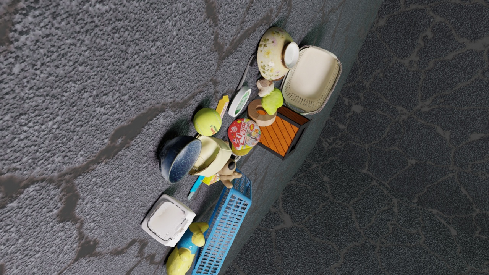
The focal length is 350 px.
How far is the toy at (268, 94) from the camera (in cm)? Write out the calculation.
Opposite edges: (264, 78), (272, 115)
Real span ≈ 11.6 cm
Span in pixels = √((272 - 264)² + (115 - 78)²) = 38 px
Depth = focal length × real span / span in pixels = 350 × 11.6 / 38 = 106.8 cm
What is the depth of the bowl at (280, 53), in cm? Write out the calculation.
Opposite edges: (275, 26), (275, 80)
Real span ≈ 14.5 cm
Span in pixels = 80 - 26 = 54 px
Depth = focal length × real span / span in pixels = 350 × 14.5 / 54 = 94.0 cm
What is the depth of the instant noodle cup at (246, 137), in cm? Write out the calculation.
Opposite edges: (243, 118), (243, 155)
Real span ≈ 11.9 cm
Span in pixels = 155 - 118 = 37 px
Depth = focal length × real span / span in pixels = 350 × 11.9 / 37 = 112.6 cm
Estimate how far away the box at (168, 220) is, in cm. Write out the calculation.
Opposite edges: (180, 202), (154, 239)
Real span ≈ 11.2 cm
Span in pixels = √((180 - 154)² + (239 - 202)²) = 45 px
Depth = focal length × real span / span in pixels = 350 × 11.2 / 45 = 87.1 cm
